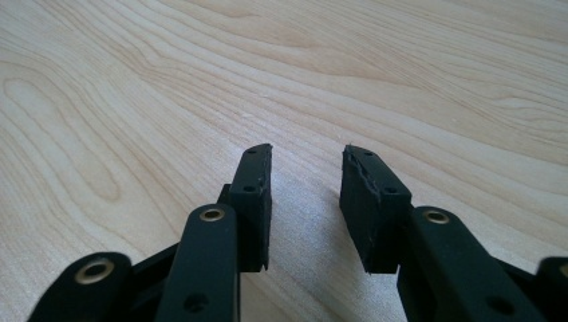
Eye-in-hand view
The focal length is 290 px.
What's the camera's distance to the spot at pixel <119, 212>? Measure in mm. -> 107mm
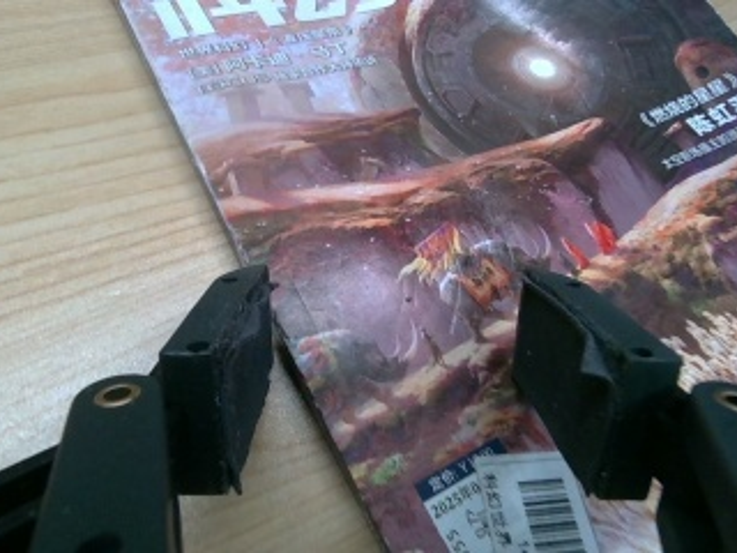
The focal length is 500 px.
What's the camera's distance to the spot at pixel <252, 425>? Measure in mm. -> 85mm
